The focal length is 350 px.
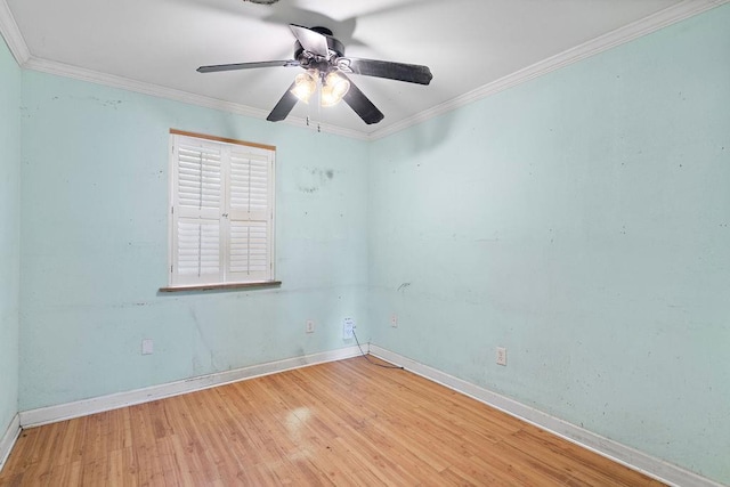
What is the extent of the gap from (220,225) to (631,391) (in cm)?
305

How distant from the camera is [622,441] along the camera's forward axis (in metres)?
1.95

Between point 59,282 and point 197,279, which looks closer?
point 59,282

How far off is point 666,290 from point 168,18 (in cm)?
296

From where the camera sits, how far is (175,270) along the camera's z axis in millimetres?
2793

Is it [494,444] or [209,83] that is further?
[209,83]

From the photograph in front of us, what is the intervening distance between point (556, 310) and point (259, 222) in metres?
2.46

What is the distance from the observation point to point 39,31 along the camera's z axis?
197 cm

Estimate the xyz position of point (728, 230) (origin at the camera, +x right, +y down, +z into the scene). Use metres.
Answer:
(1.69, -0.06, 1.63)

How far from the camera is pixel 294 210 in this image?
11.2 ft

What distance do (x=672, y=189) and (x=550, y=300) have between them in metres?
0.89

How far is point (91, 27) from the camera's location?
6.39ft

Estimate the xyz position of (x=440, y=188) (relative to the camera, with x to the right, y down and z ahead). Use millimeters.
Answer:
(661, -477, 3057)

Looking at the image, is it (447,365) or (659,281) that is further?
(447,365)

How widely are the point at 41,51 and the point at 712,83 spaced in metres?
3.75

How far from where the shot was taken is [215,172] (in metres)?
2.96

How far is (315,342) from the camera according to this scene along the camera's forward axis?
3510mm

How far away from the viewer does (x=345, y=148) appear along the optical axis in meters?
3.72

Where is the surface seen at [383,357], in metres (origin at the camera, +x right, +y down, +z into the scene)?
(0.20, 1.18, 3.64)

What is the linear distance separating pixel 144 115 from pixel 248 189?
925 millimetres

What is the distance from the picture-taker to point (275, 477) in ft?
6.00
